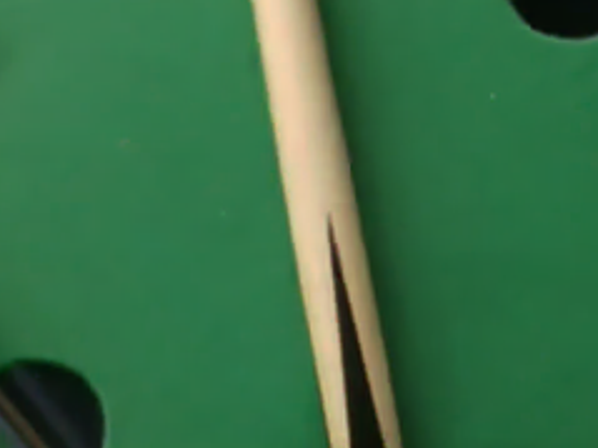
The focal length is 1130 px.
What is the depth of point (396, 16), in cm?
27.3
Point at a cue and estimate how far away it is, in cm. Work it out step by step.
Position in the image: (311, 148)
Endpoints: (274, 124), (338, 112)
Size in the image = √((338 − 274)² + (124 − 112)²) = 65 px
Actual size ≈ 1.5 cm
Depth = focal length × actual size ÷ size in the image = 1130 × 1.5 ÷ 65 = 26.1 cm
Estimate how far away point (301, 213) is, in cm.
26.3
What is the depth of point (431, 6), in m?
0.272
